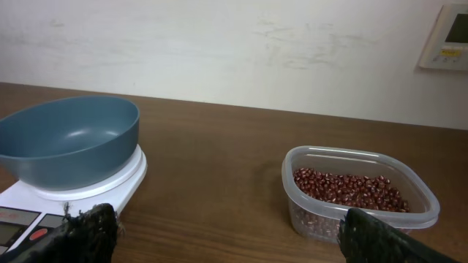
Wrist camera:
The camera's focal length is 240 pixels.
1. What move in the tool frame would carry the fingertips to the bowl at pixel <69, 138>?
left by 25.3 centimetres, down by 9.0 centimetres and forward by 25.3 centimetres
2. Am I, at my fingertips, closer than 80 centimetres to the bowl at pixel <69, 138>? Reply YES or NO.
YES
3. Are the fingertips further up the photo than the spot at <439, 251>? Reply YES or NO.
YES
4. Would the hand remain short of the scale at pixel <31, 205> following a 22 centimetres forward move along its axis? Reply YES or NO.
NO
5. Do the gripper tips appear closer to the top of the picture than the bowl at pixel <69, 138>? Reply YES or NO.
NO
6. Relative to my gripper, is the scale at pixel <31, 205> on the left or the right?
left
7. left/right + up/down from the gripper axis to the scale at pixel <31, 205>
left by 24.0 centimetres and down by 12.6 centimetres
